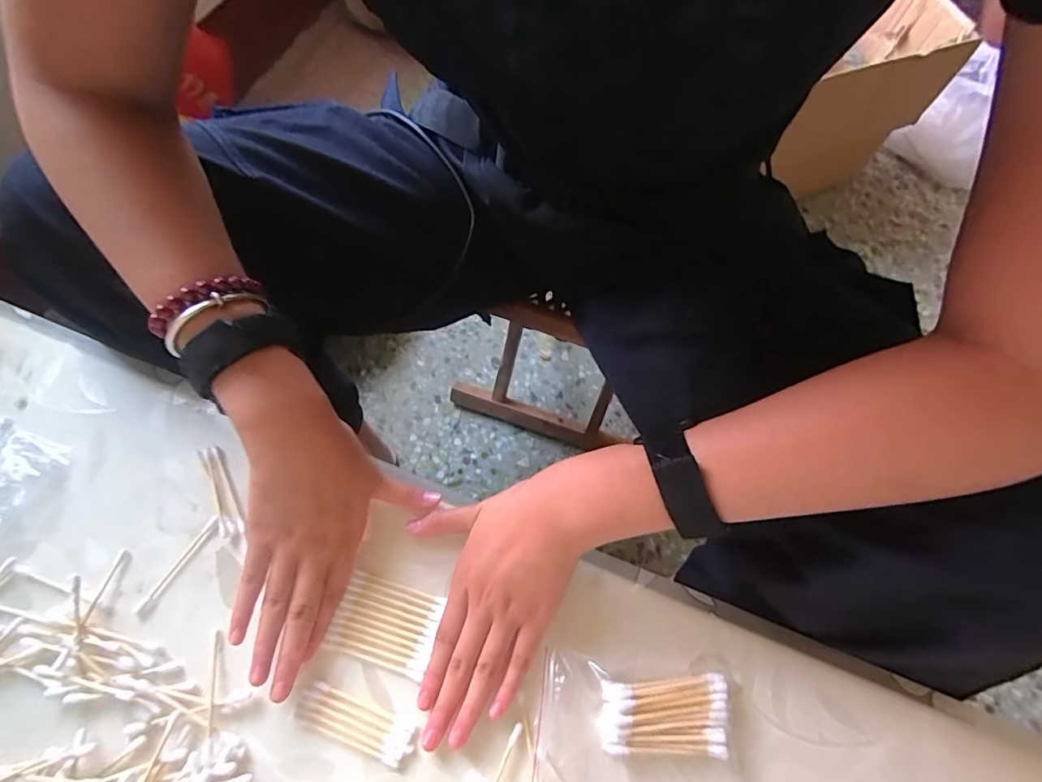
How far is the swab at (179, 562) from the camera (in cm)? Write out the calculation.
Edge pixels: (220, 518), (135, 616)
Physical size ≈ 8.4 cm
Apparent size = √((220 - 135)² + (616 - 518)²) = 130 px
Focal length ≈ 480 px
Distance = focal length · physical size / apparent size = 480 · 8.4 / 130 = 31.0 cm
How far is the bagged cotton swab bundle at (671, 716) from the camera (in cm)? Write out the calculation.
Edge pixels: (597, 716), (729, 715)
Physical size ≈ 7.7 cm
Apparent size = √((729 - 597)² + (716 - 715)²) = 132 px
Distance = focal length · physical size / apparent size = 480 · 7.7 / 132 = 28.0 cm
